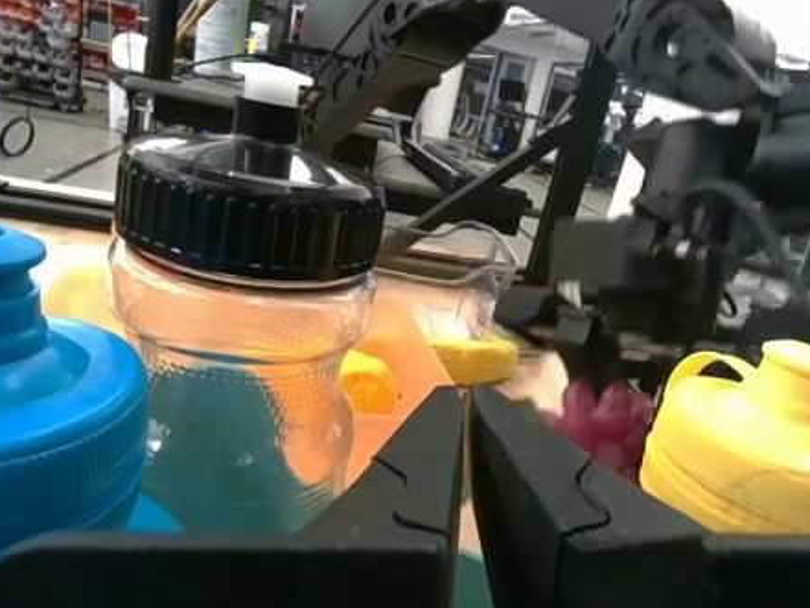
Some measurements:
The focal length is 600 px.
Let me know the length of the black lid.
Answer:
0.061 m
